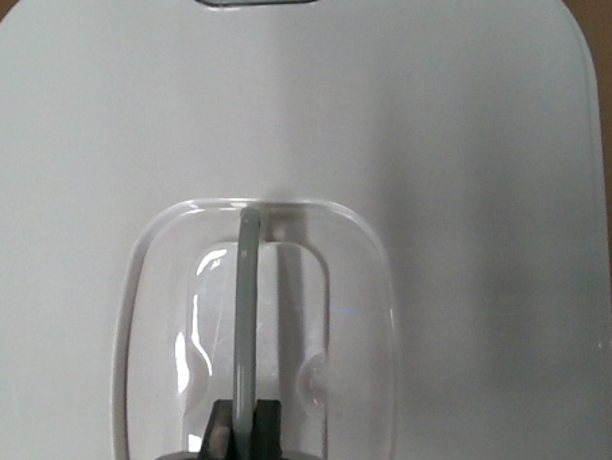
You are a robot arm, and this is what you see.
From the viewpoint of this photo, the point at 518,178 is 9.5in away.
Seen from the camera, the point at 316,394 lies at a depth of 8.5in.
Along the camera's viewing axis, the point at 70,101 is 10.0in out.
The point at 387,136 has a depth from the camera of 9.6in.
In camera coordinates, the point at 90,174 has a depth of 9.7in.
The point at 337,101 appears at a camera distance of 9.7in.
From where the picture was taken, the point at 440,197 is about 9.4in away.
